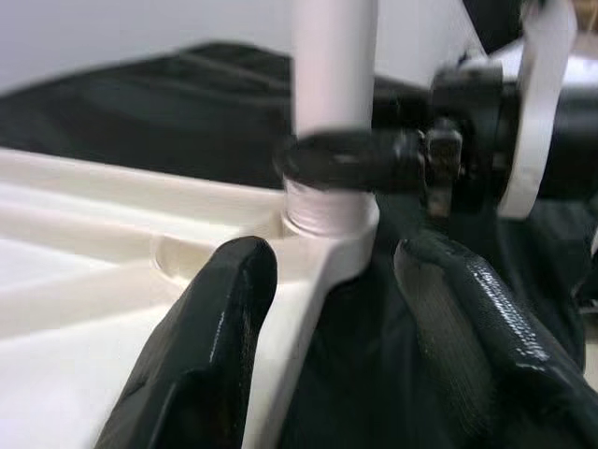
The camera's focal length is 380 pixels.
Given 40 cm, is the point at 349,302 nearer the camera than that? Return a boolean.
True
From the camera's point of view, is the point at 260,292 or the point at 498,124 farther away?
point at 498,124
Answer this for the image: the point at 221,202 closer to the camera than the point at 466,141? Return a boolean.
False
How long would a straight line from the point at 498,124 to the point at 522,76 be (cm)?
1.7
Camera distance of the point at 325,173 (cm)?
15.3
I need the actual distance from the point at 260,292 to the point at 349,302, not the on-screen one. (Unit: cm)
12.4
